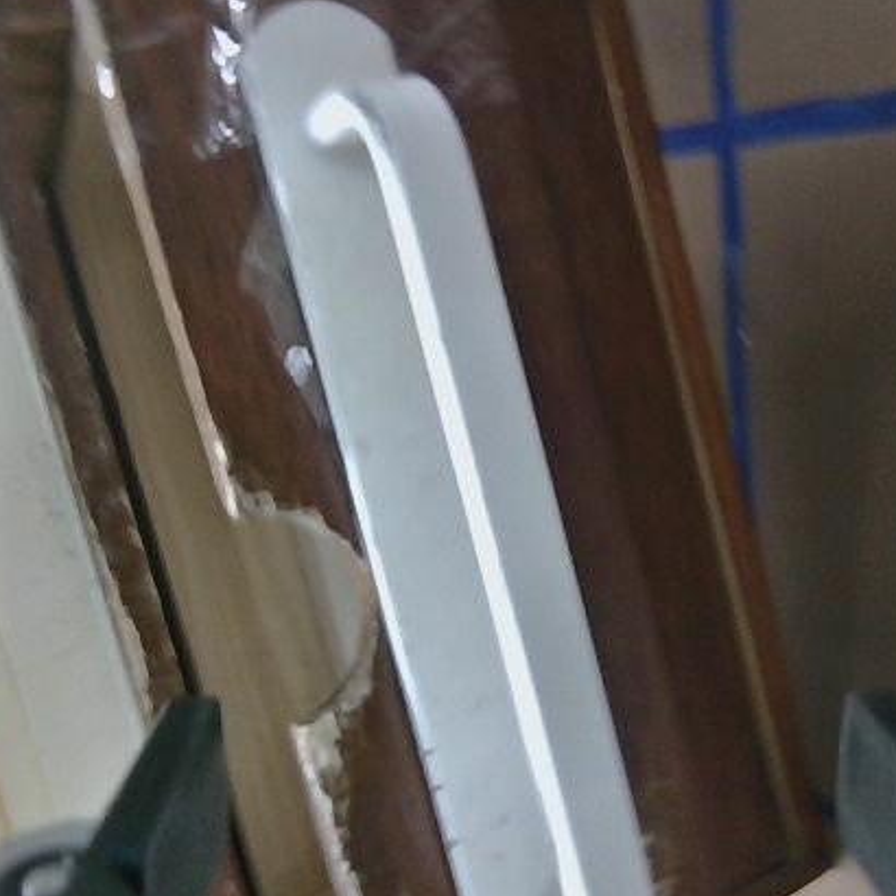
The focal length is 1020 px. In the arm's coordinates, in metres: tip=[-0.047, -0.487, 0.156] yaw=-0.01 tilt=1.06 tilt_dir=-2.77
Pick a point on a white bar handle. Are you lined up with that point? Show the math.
White bar handle: at (390, 114)
Going straight down, the gripper lands at: (546, 699)
Error right in the image ~ -0.049 m
Error up in the image ~ 0.080 m
Image right, in the arm's axes = (cos(yaw), sin(yaw)) = (cos(-0.01), sin(-0.01)) = (1.000, -0.010)
Image up, in the arm's axes = (-sin(yaw), cos(yaw)) = (0.010, 1.000)
Move = error right * image right + error up * image up = -0.049 * (1.000, -0.010) + 0.080 * (0.010, 1.000) = (-0.048, 0.080) m
Goal = tip + move = (-0.047, -0.487) + (-0.048, 0.080) = (-0.095, -0.407) m
Distance to move = sqrt((-0.048)**2 + 0.080**2) = 0.093 m
Lined up (within 0.02 m)? 0.093 >= 0.02, so no
